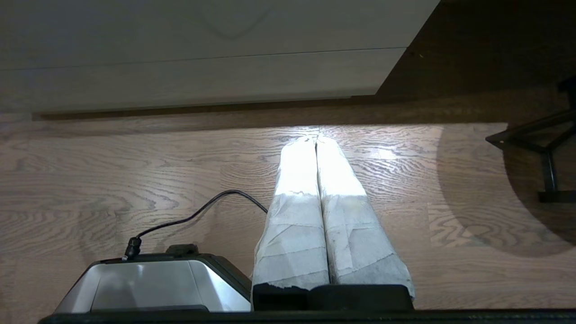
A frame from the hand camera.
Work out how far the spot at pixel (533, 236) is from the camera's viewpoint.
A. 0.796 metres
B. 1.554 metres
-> A
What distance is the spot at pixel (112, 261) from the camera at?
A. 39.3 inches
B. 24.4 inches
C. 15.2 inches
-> B
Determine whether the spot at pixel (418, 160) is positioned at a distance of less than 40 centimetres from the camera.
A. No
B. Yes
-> A
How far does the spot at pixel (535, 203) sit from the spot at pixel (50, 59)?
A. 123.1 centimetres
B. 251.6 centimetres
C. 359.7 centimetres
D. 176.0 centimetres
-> A
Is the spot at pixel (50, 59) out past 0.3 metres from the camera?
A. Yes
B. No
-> A
